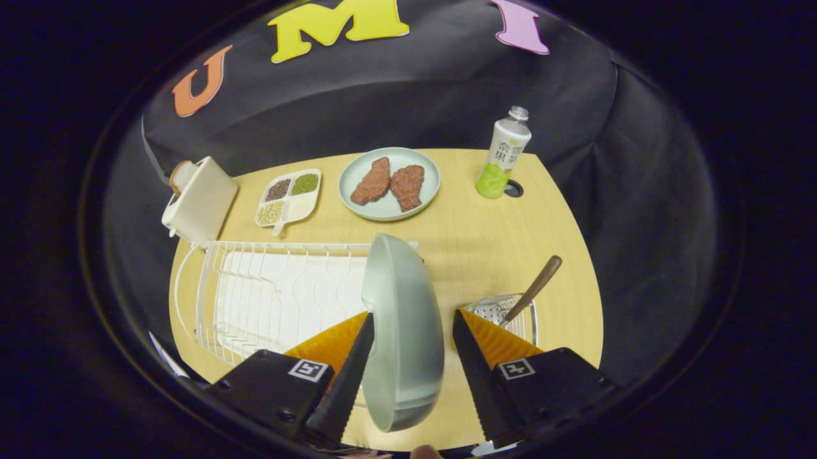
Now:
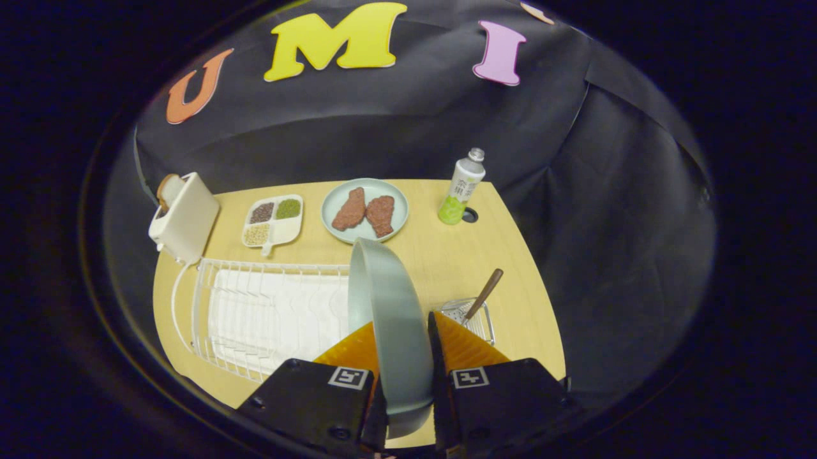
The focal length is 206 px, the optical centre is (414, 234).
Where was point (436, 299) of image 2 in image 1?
[469, 290]
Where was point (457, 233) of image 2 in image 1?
[499, 209]
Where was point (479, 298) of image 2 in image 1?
[526, 293]
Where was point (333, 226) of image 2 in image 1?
[352, 200]
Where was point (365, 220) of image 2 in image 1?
[389, 193]
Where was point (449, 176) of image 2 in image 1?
[487, 145]
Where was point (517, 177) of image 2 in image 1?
[561, 152]
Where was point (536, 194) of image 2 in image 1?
[583, 173]
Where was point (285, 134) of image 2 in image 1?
[301, 109]
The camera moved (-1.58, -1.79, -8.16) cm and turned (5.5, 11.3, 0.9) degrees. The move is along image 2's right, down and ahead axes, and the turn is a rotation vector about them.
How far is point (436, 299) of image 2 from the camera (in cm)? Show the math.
Match in image 1: (469, 290)
Lens distortion: too large to triangulate
Depth ≈ 38.5 cm
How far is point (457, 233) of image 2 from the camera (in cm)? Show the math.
Match in image 1: (499, 209)
Lens distortion: small
Corrected for the turn = (499, 209) rotated by (-5.5, -11.3, -0.9) degrees = (454, 229)
Parallax in y = 229 − 233 = -4 px, too small to triangulate
Depth ≈ 51.4 cm
